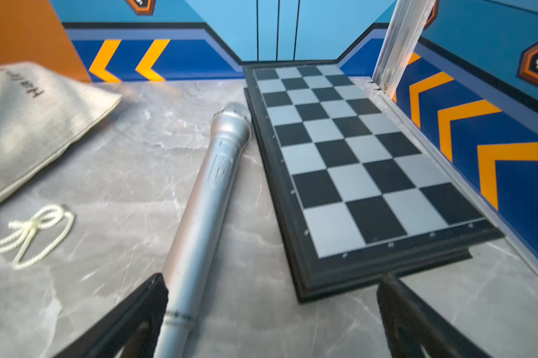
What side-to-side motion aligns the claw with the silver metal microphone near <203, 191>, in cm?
left 6.0 cm
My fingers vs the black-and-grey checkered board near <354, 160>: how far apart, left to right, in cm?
right 7.9 cm
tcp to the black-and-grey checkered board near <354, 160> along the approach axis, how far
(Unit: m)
0.127 m
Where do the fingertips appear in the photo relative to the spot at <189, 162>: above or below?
below
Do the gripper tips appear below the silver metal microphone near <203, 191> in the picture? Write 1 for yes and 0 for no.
1
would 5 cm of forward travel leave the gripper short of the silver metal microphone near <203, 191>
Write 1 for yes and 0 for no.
1
